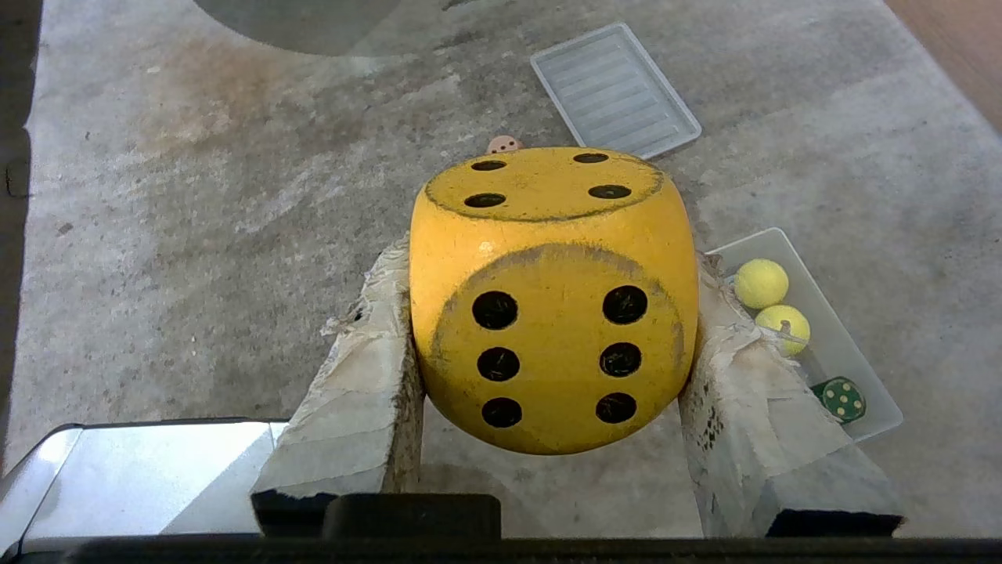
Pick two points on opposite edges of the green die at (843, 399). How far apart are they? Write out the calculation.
True size ≈ 5.9 cm
Edges: (828, 380), (857, 418)
Apparent size = √((857 − 828)² + (418 − 380)²) = 48 px
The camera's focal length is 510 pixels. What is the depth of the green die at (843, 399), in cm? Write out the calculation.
Distance from the camera = focal length × true size / apparent size = 510 × 5.9 / 48 = 62.7 cm
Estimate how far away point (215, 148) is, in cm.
88.9
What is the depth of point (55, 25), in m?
1.046
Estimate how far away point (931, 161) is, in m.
0.750
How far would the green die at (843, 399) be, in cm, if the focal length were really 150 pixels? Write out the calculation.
Distance from the camera = focal length × true size / apparent size = 150 × 5.9 / 48 = 18.4 cm
